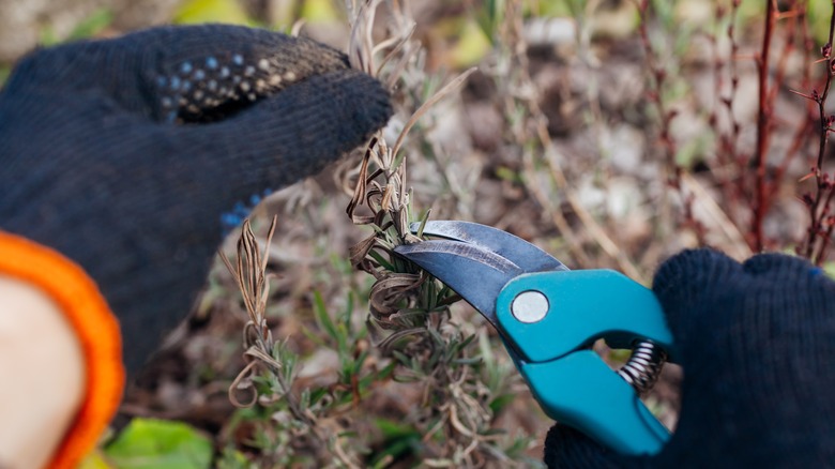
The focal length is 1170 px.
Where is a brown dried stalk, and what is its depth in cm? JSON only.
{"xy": [257, 320], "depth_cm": 47.1}
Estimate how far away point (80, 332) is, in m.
0.368
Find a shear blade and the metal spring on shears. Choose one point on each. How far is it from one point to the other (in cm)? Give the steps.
Shear blade: pixel (494, 243), depth ≈ 45.3 cm
Metal spring on shears: pixel (643, 366), depth ≈ 42.6 cm
Offset across the image ≈ 6.9 cm
Depth offset = 45.3 - 42.6 = 2.7 cm
Distance = √(offset across the image² + depth offset²) = √(6.9² + 2.7²) = 7.4 cm
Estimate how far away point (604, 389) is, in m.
0.421
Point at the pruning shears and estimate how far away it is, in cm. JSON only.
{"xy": [558, 328], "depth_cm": 43.3}
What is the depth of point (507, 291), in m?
0.440
